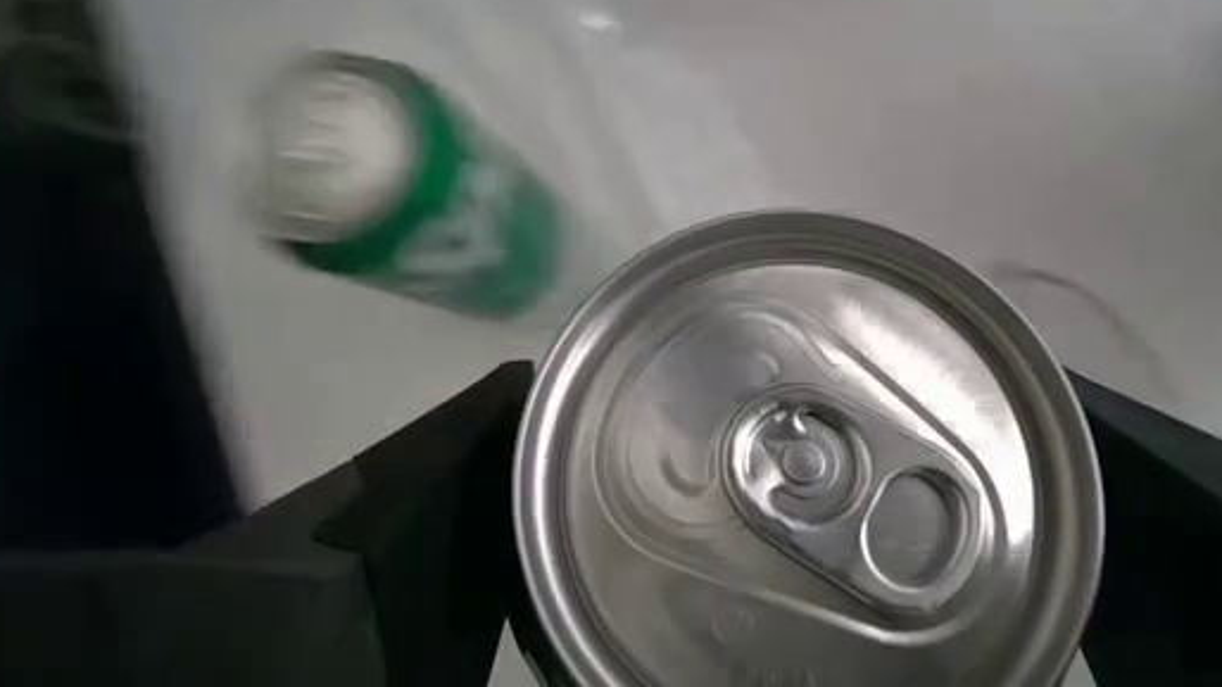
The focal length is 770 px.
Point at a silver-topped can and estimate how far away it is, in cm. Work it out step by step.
Location: (809, 483)
Edge pixels: (519, 449), (1092, 449)
Apparent span = 1092 − 519 = 573 px
Real span ≈ 6.0 cm
Distance from the camera = focal length × real span ÷ apparent span = 770 × 6.0 ÷ 573 = 8.1 cm
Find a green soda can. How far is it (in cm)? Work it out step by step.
Location: (407, 208)
Edge pixels: (381, 285), (440, 92)
Apparent span = √((440 − 381)² + (285 − 92)²) = 202 px
Real span ≈ 5.8 cm
Distance from the camera = focal length × real span ÷ apparent span = 770 × 5.8 ÷ 202 = 22.1 cm
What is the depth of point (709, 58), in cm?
33.2
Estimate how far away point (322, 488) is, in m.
0.07
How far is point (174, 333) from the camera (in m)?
0.35
